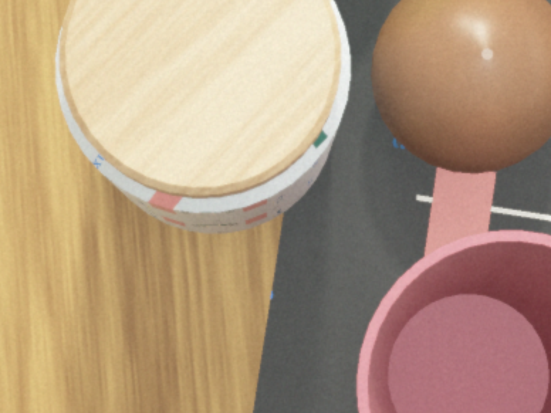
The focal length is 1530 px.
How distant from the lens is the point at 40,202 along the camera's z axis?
1.735 feet

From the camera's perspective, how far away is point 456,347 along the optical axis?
0.52m

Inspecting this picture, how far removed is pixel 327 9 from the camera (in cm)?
41.0

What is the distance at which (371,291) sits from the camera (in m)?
0.53

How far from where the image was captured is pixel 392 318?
1.501ft

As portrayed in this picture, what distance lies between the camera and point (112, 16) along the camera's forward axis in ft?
1.34

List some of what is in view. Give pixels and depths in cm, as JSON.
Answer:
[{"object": "jar", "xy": [203, 73], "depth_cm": 40.8}]

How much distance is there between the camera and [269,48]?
40.8 cm
